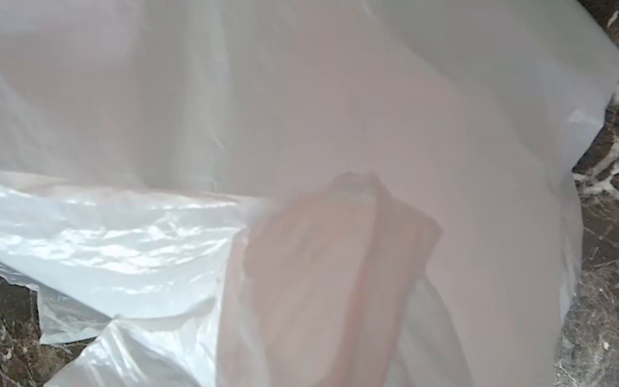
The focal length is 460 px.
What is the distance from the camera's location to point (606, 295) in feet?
0.844

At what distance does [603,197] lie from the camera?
25.1cm

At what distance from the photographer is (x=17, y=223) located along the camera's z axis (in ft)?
0.382

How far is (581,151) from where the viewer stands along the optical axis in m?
0.247

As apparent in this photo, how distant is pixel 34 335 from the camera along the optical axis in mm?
525
